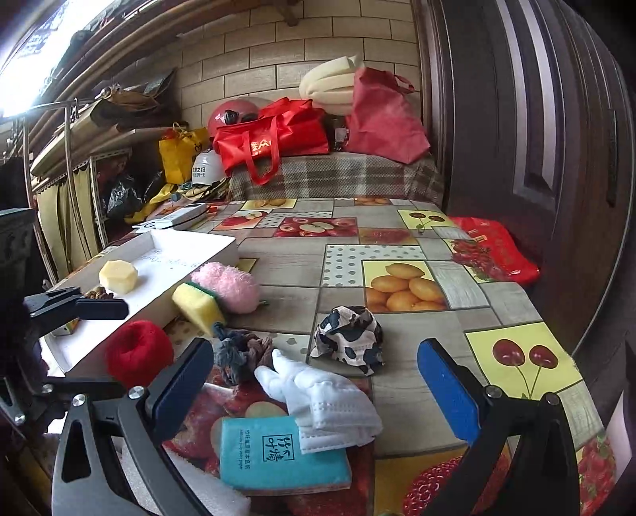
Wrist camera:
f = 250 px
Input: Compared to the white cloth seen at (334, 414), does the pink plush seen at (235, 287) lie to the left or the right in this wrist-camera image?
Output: Left.
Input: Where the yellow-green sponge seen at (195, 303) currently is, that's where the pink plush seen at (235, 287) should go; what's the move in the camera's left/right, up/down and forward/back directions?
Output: Left: 3.7 cm, then down: 1.5 cm, then back: 1.8 cm.
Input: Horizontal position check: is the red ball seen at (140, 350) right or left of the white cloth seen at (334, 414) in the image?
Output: Left.
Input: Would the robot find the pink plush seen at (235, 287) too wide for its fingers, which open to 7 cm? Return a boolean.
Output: False
